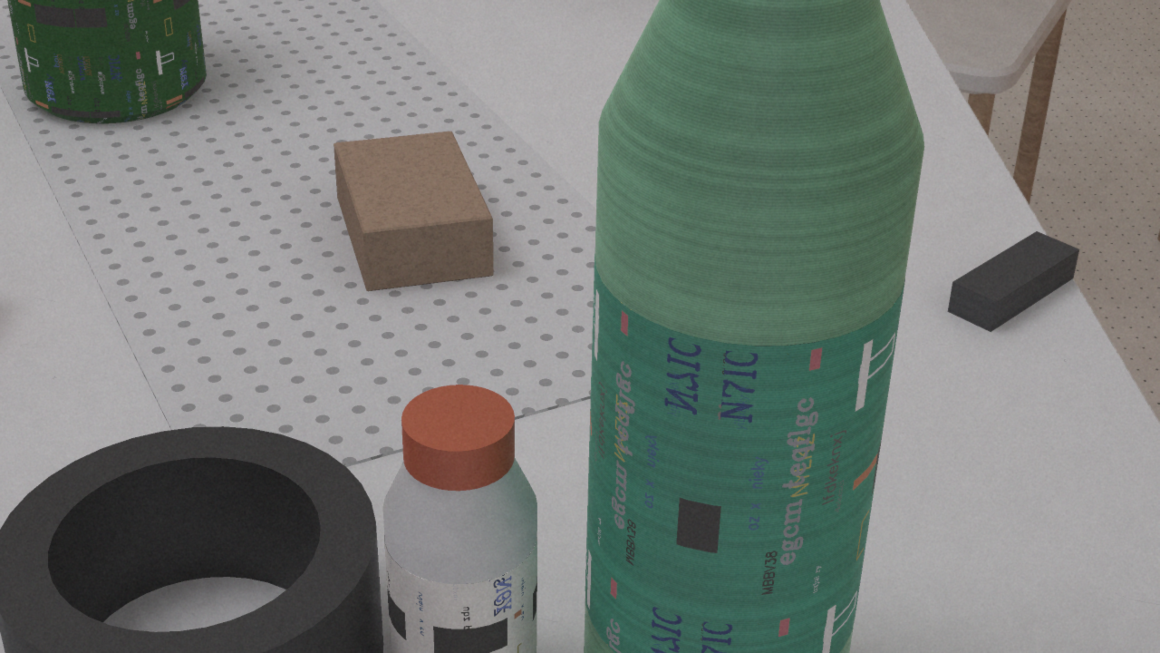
Not the pixel distance, the real one: how far is the bottle near 460,530 from the box near 413,210? Reply in plain English.
Estimated: 26.0 cm.
Report the point-to-point distance between the block near 1012,280 and pixel 547,589. Reply in plain English.
~25.3 cm
What's the depth of the bottle near 460,530 in this frame? Reply in plain English.
Approximately 43.2 cm.
Given pixel 204,413 and pixel 231,594, return the one farther from the camera. Reply in plain English.
The farther one is pixel 204,413.
Give me the range from the camera to the block near 1012,280. Reply in plain English.
The block near 1012,280 sits about 66.2 cm away.
Range to the box near 413,210? Reply in plain English.
The box near 413,210 sits about 66.9 cm away.
Pixel 247,632 or pixel 396,441, which one's closer? Reply in plain English.
Should be pixel 247,632.
What's the depth to pixel 547,589? Reply in plain English.
The depth is 52.3 cm.
